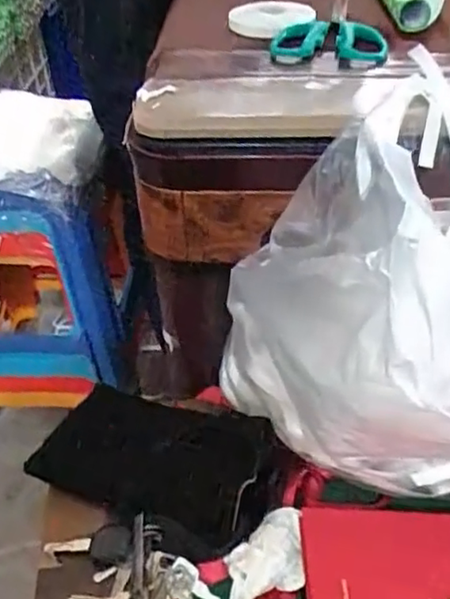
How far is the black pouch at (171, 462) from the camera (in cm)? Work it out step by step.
Endpoints: (71, 410), (264, 516)
True span ≈ 17.6 cm
Apparent span = sqrt((264 - 71)^2 + (516 - 410)^2) = 220 px
Focal length ≈ 620 px
Depth = focal length * true span / apparent span = 620 * 17.6 / 220 = 49.6 cm
